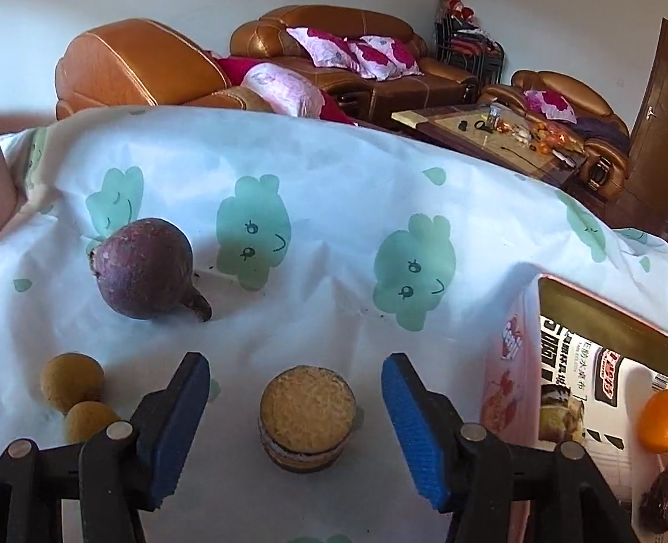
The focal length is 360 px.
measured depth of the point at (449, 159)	0.199 m.
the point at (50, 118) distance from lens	1.443 m.
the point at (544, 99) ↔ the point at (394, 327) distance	3.506 m.
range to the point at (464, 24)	3.017 m.
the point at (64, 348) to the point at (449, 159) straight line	0.234 m.
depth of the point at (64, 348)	0.137 m.
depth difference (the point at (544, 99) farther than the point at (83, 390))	2.520 m.
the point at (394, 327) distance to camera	0.184 m.
